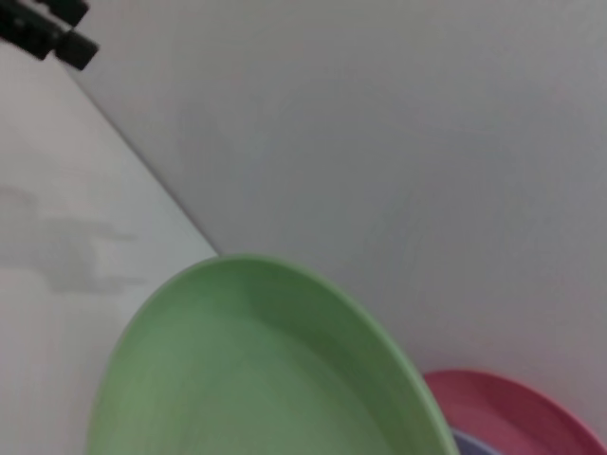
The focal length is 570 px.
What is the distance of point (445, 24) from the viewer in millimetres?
416

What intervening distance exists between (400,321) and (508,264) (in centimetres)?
10.7

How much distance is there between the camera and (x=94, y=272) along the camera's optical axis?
44.5 cm

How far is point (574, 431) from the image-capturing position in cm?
37.3

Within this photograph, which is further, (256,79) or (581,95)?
(256,79)

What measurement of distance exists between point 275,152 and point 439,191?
16.2 centimetres

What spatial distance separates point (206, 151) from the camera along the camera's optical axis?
1.888 feet

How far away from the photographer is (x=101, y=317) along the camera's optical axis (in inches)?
16.48

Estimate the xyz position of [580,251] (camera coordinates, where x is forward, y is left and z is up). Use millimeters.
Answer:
(389, -182, -15)

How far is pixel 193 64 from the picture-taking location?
56.7 centimetres

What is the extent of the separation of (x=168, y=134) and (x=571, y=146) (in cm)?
39.2

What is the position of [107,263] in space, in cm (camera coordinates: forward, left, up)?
(46.1, 16.1, -2.8)

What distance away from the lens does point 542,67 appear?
0.384m

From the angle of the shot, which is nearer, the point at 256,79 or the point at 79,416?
the point at 79,416

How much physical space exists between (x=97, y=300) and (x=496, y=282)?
29.5 cm

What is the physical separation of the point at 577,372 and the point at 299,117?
0.296 meters

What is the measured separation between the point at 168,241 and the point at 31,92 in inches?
8.52

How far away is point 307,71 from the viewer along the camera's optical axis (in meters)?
0.492

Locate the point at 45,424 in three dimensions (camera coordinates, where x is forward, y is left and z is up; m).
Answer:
(0.345, 0.157, -0.116)

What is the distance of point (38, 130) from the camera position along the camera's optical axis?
539 millimetres

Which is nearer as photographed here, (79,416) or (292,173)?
(79,416)
